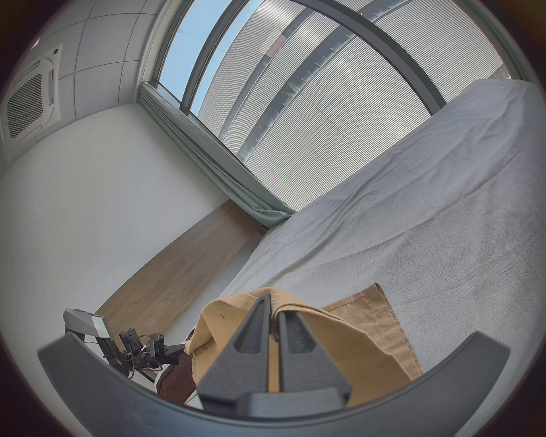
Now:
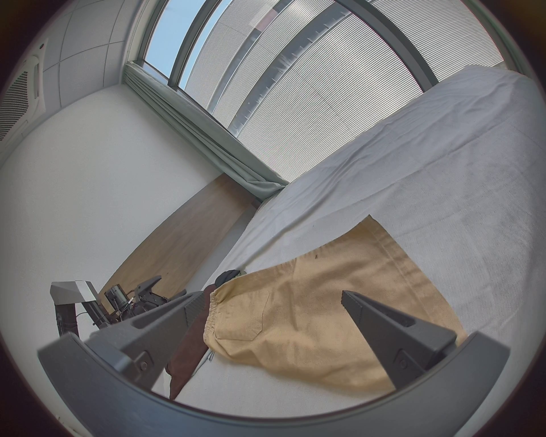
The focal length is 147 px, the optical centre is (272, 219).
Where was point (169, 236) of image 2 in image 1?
[172, 261]
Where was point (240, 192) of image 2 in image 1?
[246, 219]
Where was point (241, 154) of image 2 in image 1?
[248, 182]
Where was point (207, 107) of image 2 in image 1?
[219, 132]
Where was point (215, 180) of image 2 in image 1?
[221, 206]
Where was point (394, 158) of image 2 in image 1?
[404, 199]
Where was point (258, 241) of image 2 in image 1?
[259, 276]
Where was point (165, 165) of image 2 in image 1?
[173, 189]
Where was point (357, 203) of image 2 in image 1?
[361, 252]
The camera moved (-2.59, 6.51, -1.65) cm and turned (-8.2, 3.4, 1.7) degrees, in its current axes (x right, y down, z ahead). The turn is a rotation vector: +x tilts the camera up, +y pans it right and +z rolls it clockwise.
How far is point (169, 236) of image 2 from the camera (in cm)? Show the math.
Match in image 1: (172, 261)
Lens distortion: too large to triangulate
Depth by eye ≈ 85.6 cm
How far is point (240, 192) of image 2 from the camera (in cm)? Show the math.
Match in image 1: (246, 219)
Lens distortion: small
With the camera's turn undone = (246, 219) rotated by (8.2, -3.4, -1.7) degrees = (236, 199)
Parallax in y = 199 - 192 = 7 px, too small to triangulate
Depth by eye ≈ 133.9 cm
